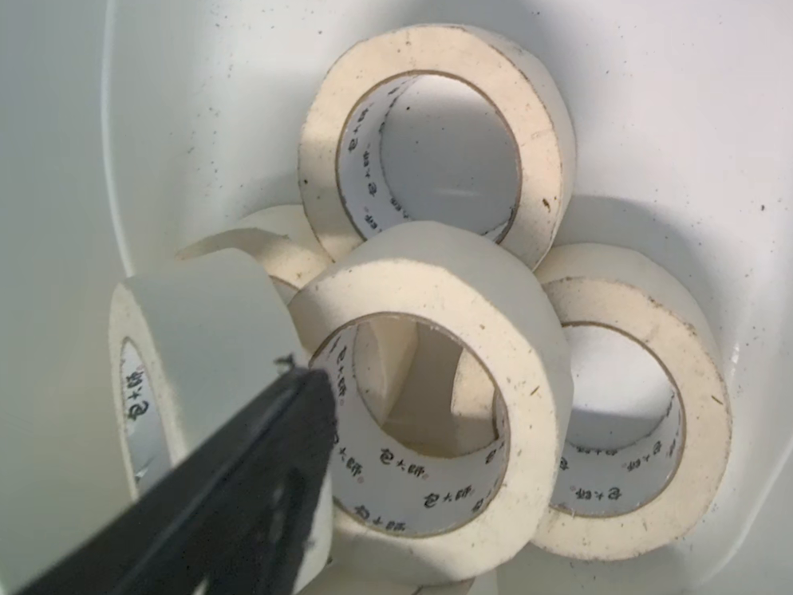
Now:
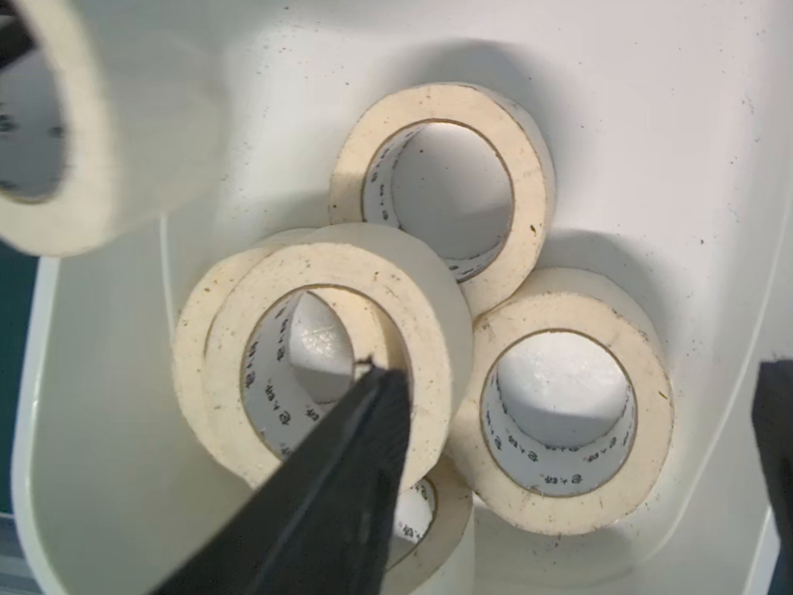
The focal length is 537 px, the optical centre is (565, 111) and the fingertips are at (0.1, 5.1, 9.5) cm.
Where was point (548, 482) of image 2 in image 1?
[580, 498]
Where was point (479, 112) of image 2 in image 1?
[472, 59]
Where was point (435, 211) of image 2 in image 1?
[434, 181]
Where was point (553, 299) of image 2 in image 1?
[574, 286]
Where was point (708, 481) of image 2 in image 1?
[779, 495]
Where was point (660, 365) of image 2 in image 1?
[711, 364]
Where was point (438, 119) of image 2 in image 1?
[422, 70]
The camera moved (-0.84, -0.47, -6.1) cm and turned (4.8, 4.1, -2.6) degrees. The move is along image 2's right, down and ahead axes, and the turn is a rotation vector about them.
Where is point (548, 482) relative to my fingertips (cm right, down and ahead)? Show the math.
Same point in image 1: (580, 498)
Lens distortion: small
Corrected for the turn = (580, 498) rotated by (-4.8, -4.1, 2.6) degrees = (521, 571)
Disparity in y = 571 − 482 = 89 px
Pixels from centre = 571 − 111 = 460 px
Depth = (focal length × move down − pixels from centre × move ahead) / disparity = (537 × (-0.47) − 460 × (-6.1)) / 89 = (-252.39 − (-2806)) / 89 = 2553.61 / 89 = 28.7 cm
Right of the camera ≈ -0.9 cm
Down from the camera ≈ 18.5 cm
From the fingertips = (right, down, depth) − fingertips = (-0.9, 18.5, 28.7) − (0.1, 5.1, 9.5) = (-1.0, 13.4, 19.2) cm
Is that point where the fingertips would close? no
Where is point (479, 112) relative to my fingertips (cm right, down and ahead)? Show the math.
Same point in image 1: (472, 59)
Lens distortion: small
Corrected for the turn = (472, 59) rotated by (-4.8, -4.1, 2.6) degrees = (434, 99)
Disparity in x = 434 − 479 = -45 px
Pixels from centre = 434 − 565 = -131 px
Depth = (focal length × move right − pixels from centre × move ahead) / disparity = (537 × (-0.84) − (-131) × (-6.1)) / (-45) = (-451.08 − 799.1) / (-45) = -1250.18 / (-45) = 27.8 cm
Right of the camera = (x − centre x) × depth / focal length = (479 − 565) × 27.8 / 537 = -4.5 cm
Down from the camera = (y − centre y) × depth / focal length = (112 − 111) × 27.8 / 537 = 0.1 cm
From the fingertips = (right, down, depth) − fingertips = (-4.5, 0.1, 27.8) − (0.1, 5.1, 9.5) = (-4.6, -5.0, 18.3) cm
Is that point where the fingertips would close? no
